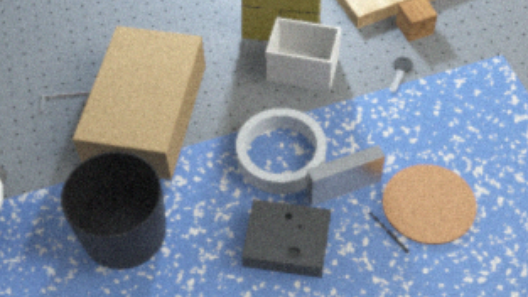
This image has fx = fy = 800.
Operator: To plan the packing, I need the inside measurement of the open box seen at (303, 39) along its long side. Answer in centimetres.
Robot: 6.8 cm.
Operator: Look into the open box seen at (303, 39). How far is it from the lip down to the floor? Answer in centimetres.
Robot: 4.7 cm.
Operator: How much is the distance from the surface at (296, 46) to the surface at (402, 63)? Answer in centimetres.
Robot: 12.3 cm.
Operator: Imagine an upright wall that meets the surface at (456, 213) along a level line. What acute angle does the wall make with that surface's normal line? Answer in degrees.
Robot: 0°.
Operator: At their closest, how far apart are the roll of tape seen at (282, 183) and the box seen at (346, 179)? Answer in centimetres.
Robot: 0.8 cm.
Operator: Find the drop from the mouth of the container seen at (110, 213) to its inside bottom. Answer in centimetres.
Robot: 6.9 cm.
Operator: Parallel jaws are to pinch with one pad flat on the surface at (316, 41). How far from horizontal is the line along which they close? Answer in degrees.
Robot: 0°.
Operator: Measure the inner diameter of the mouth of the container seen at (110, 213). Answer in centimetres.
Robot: 9.3 cm.
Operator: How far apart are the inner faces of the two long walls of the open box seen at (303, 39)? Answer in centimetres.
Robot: 4.7 cm.
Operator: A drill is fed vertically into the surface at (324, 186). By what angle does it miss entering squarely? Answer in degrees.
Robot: 89°.
